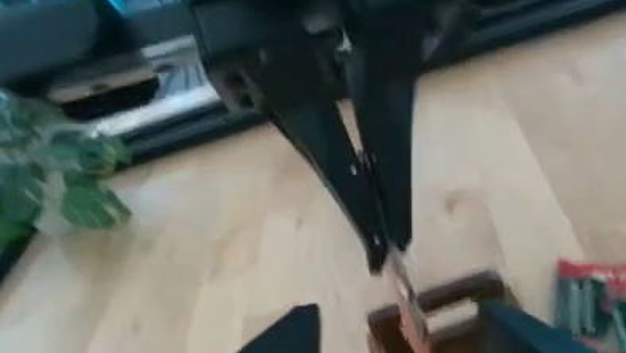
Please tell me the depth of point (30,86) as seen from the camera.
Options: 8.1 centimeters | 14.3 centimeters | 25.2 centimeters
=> 14.3 centimeters
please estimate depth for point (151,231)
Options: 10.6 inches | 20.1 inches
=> 20.1 inches
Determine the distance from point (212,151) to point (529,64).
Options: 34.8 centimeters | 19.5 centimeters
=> 34.8 centimeters
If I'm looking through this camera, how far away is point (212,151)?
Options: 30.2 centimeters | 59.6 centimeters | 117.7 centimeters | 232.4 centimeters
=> 59.6 centimeters
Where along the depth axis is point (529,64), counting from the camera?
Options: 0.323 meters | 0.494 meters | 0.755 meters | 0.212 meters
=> 0.494 meters
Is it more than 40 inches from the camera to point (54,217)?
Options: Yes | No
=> No
